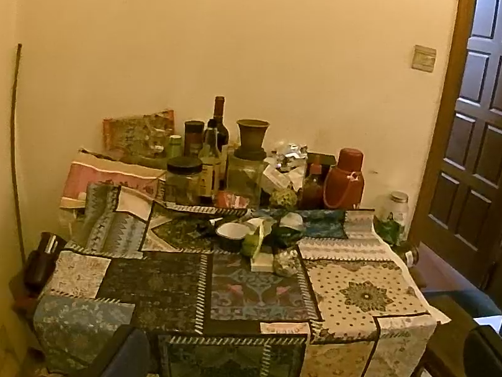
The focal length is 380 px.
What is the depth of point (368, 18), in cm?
108.0
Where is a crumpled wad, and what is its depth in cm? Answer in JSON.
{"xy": [285, 261], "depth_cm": 74.0}
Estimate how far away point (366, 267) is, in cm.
82.0
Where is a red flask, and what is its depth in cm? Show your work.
Position in the image: (346, 187)
Endpoints: (339, 208), (351, 148)
Apparent span = sqrt((351 - 339)**2 + (208 - 148)**2) = 61 px
Actual span ~ 15.6 cm
Depth = focal length * actual span / apparent span = 380 * 15.6 / 61 = 97.2 cm
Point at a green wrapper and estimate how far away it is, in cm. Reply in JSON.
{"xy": [256, 239], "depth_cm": 75.6}
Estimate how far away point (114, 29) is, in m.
0.933
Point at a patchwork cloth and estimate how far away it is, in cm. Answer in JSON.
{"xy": [243, 318], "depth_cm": 62.4}
